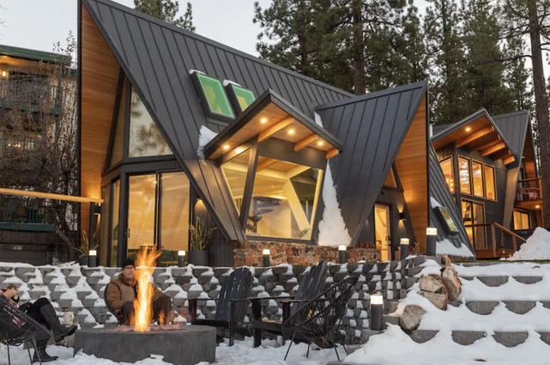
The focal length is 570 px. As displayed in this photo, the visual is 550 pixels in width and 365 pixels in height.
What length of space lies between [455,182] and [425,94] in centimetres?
732

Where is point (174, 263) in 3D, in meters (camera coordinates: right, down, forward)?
(-1.71, 1.37, 9.73)

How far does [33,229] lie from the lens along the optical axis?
15.9 metres

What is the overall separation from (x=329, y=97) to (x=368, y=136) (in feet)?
11.2

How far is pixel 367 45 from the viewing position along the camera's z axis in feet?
73.5

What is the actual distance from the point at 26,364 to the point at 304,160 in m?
6.37

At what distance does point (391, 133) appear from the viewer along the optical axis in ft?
36.2

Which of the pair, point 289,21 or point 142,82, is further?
point 289,21

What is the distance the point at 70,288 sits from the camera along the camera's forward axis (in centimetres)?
763

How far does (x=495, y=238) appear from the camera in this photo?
55.7ft

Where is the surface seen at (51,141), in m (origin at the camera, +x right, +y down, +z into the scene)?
(-6.21, -1.14, 15.87)

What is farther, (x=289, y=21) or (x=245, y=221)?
(x=289, y=21)

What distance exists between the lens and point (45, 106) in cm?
1621

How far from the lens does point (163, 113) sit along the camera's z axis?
384 inches

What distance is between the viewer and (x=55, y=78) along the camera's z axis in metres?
17.5

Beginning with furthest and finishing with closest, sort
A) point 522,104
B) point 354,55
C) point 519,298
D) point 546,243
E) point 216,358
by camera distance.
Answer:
1. point 522,104
2. point 354,55
3. point 546,243
4. point 216,358
5. point 519,298

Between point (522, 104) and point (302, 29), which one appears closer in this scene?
point (302, 29)

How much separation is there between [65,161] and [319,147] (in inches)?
312

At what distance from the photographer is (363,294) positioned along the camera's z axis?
663 cm

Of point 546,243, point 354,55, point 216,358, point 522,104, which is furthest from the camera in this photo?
point 522,104

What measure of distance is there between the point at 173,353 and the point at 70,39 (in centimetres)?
1530

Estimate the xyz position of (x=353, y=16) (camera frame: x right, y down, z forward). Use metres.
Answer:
(3.25, -6.83, 23.38)

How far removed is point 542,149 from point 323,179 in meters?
6.72
